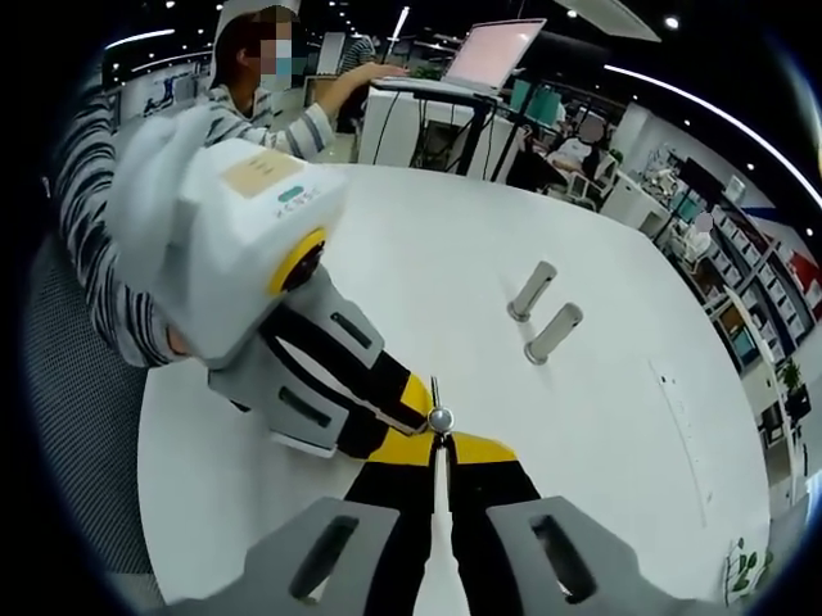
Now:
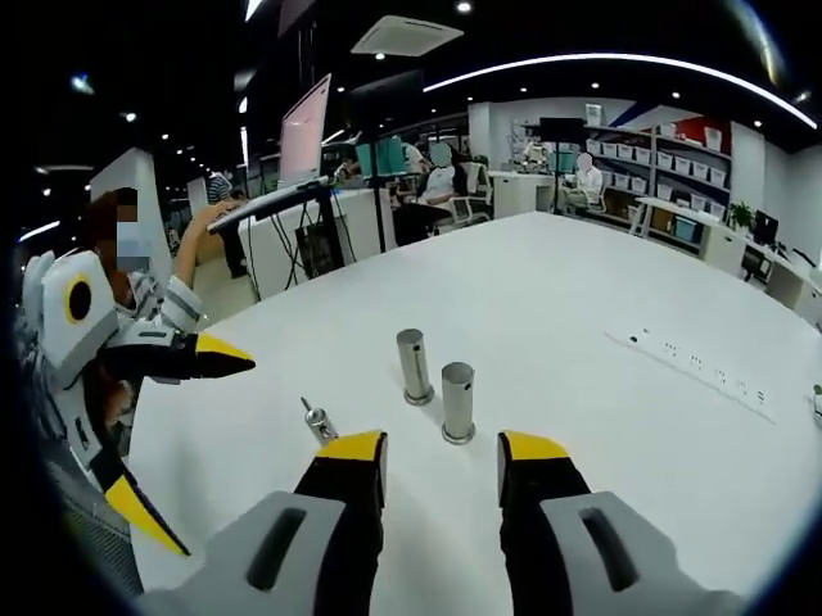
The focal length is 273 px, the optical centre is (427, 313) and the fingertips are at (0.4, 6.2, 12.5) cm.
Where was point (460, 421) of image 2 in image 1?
[543, 348]
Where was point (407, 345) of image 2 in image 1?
[544, 274]
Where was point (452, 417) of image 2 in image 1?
[541, 342]
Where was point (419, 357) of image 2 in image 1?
[543, 286]
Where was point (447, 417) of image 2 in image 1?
[537, 339]
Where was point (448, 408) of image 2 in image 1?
[546, 333]
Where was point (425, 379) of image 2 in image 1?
[532, 304]
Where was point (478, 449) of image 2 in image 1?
[542, 374]
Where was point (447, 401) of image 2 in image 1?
[550, 328]
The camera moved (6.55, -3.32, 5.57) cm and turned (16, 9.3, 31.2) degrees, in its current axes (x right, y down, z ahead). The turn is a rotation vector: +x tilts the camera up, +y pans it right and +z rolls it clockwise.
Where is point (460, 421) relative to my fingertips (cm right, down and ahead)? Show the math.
Same point in image 1: (543, 348)
Lens distortion: too large to triangulate
Depth by eye ≈ 17.0 cm
Right of the camera ≈ 2.2 cm
Down from the camera ≈ 7.2 cm
Offset = (right, down, depth) − fingertips = (2.2, 7.2, 17.0) − (0.4, 6.2, 12.5) = (1.8, 1.0, 4.5) cm
Would closing now pinch that exact spot? no
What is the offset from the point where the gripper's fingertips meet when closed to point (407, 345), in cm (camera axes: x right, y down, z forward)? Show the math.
Same point in image 1: (544, 274)
Lens distortion: too large to triangulate
Depth by eye ≈ 18.8 cm
Right of the camera = (x − centre x) × depth ÷ focal length = (407 − 427) × 18.8 ÷ 273 = -1.4 cm
Down from the camera = (y − centre y) × depth ÷ focal length = (345 − 313) × 18.8 ÷ 273 = 2.2 cm
Offset = (right, down, depth) − fingertips = (-1.4, 2.2, 18.8) − (0.4, 6.2, 12.5) = (-1.8, -4.0, 6.3) cm
Would closing now pinch that exact spot? no
